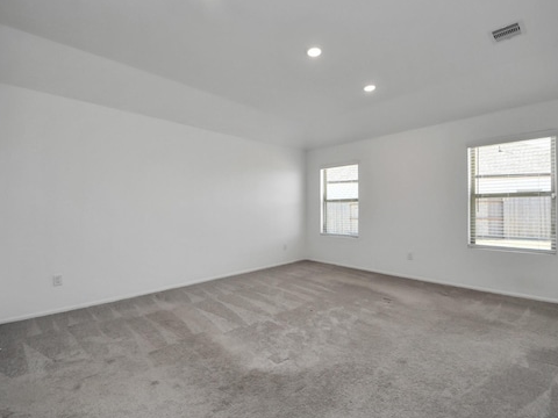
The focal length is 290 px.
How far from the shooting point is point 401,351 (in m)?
2.41

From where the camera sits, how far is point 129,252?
4.01 m

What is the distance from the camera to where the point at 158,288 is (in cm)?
426

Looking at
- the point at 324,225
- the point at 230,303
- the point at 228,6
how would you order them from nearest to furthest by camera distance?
the point at 228,6 < the point at 230,303 < the point at 324,225

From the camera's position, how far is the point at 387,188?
5143mm

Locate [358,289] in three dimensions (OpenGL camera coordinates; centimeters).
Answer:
(118, -119, -422)

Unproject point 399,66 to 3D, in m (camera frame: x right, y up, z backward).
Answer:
(1.33, 1.57, -3.13)

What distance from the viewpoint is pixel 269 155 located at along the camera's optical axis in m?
5.86

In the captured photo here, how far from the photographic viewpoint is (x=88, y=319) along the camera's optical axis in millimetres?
3223

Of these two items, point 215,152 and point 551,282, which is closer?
point 551,282

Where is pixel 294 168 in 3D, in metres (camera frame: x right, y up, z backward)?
(0.36, 0.89, -6.41)

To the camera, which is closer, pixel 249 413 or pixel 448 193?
pixel 249 413

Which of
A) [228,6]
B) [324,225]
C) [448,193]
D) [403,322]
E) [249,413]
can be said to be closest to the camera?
[249,413]

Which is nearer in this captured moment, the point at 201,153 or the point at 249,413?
the point at 249,413

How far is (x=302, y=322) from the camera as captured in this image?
10.0 ft

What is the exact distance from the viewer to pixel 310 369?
217 cm

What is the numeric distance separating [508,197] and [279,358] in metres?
3.78

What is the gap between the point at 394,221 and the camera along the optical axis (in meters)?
5.05

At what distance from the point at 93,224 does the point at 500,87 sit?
5.31 meters

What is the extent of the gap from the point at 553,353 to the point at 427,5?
299 centimetres

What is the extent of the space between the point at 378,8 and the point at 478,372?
9.40 feet

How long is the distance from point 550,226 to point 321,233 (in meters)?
3.75

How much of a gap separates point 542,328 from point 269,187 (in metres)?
4.47
